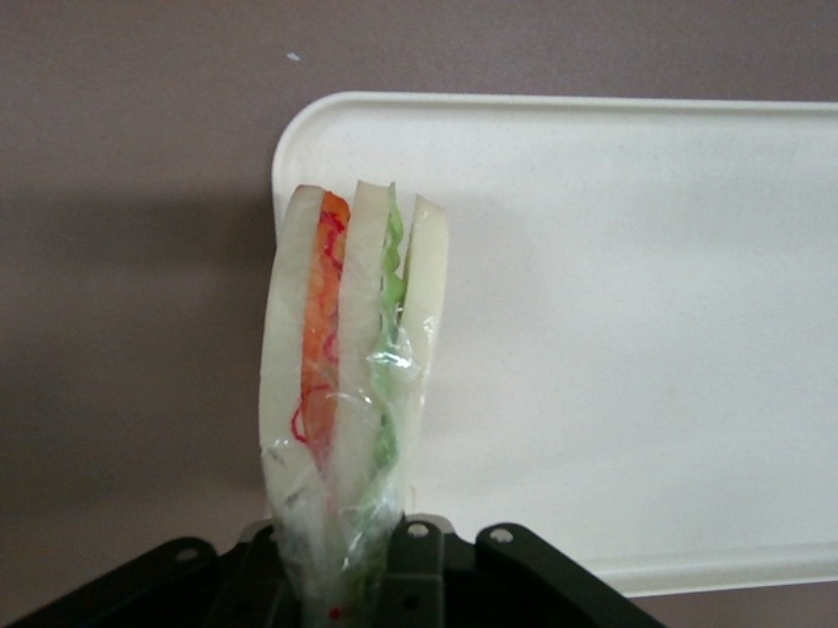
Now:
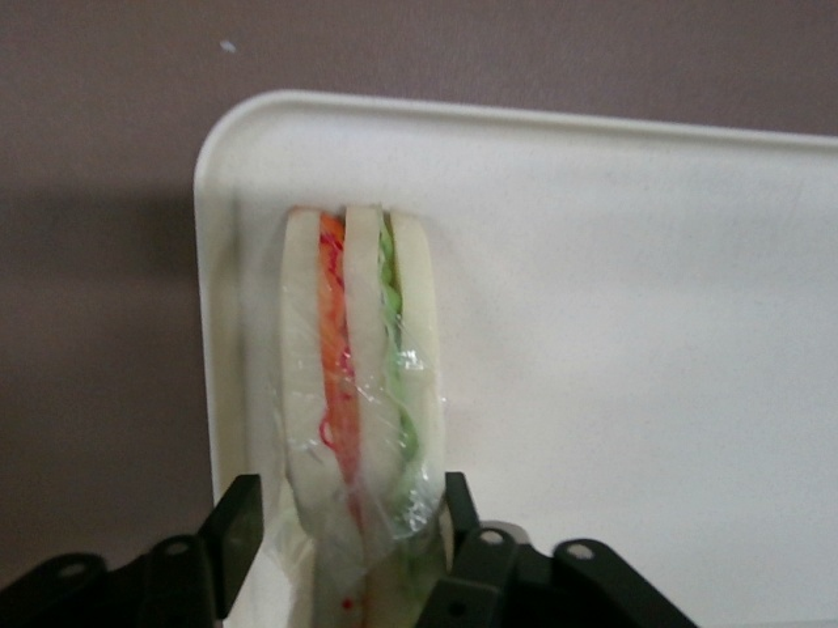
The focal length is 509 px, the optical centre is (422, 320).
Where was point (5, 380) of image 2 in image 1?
[120, 349]
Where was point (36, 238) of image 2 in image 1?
[141, 229]
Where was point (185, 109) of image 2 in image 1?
[259, 112]
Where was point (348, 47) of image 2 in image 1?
[394, 51]
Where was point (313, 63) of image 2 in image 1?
[364, 66]
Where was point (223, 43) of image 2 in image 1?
[289, 55]
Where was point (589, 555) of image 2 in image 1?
on the gripper
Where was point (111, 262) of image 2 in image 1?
[202, 246]
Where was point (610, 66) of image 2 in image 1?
[620, 51]
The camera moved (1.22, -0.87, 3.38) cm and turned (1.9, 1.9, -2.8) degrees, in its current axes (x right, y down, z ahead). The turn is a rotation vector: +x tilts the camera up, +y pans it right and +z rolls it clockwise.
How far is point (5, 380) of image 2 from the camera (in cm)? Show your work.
In image 1: (120, 349)
Lens distortion: small
Without the rotation = (120, 349) rotated by (-1.9, -1.9, 2.8) degrees = (95, 351)
Shift in x = 95 - 5 = 90 px
Pixels from centre = 95 - 422 = -327 px
Depth = (focal length * move right - pixels from centre * move ahead) / shift = (509 * 1.22 - (-327) * 3.38) / 90 = (620.98 - (-1105.26)) / 90 = 1726.24 / 90 = 19.2 cm
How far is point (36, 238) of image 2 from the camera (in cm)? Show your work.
In image 1: (141, 229)
Lens distortion: small
Without the rotation = (141, 229) rotated by (-1.9, -1.9, 2.8) degrees = (125, 231)
Shift in x = 125 - 36 = 89 px
Pixels from centre = 125 - 422 = -297 px
Depth = (focal length * move right - pixels from centre * move ahead) / shift = (509 * 1.22 - (-297) * 3.38) / 89 = (620.98 - (-1003.86)) / 89 = 1624.84 / 89 = 18.3 cm
